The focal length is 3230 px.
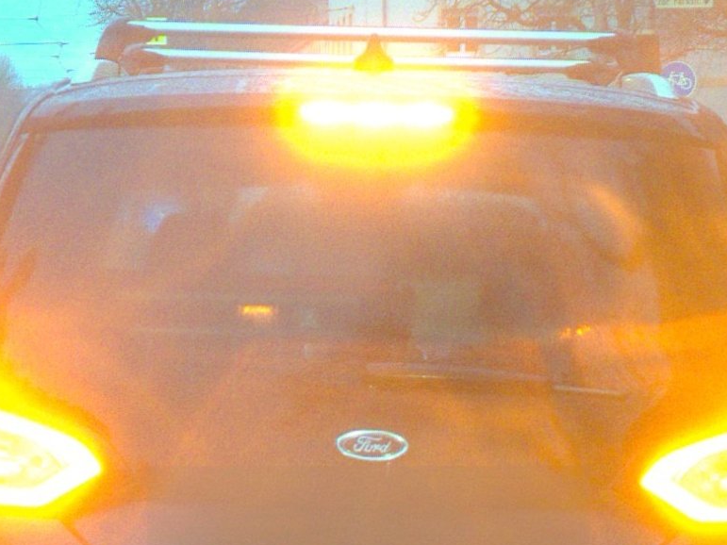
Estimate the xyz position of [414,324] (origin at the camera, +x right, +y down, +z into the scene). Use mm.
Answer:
(82, 85, 5217)

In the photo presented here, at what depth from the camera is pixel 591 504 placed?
17.0 feet

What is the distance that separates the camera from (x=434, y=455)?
17.0ft

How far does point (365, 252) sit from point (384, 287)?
0.27 ft

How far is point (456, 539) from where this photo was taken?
5.19 metres

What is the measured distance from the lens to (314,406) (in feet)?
17.1

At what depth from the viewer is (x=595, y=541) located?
5.16 meters

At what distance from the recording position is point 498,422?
16.9 ft

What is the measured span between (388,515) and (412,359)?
0.25 m

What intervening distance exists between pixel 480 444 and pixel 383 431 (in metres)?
0.16

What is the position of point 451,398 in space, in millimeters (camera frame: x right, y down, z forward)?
(140, 200, 5179)

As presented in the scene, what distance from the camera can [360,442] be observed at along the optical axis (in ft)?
17.0

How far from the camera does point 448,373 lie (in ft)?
17.1

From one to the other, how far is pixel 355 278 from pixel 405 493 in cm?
35

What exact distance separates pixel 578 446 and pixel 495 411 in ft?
0.48

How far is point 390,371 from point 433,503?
0.73ft

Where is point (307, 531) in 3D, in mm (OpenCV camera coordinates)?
(-89, 412, 5180)

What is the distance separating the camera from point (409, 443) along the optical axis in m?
5.21
